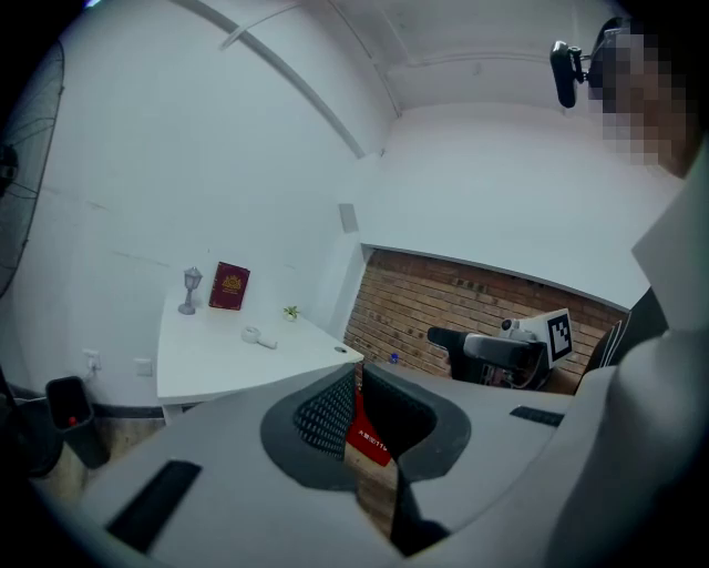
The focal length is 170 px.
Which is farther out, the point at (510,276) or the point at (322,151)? the point at (322,151)
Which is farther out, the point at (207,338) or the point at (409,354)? the point at (409,354)
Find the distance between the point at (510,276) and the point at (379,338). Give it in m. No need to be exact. approximately 0.98 m
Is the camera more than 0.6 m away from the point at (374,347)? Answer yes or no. yes
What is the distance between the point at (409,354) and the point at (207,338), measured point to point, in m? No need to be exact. approximately 1.11 m
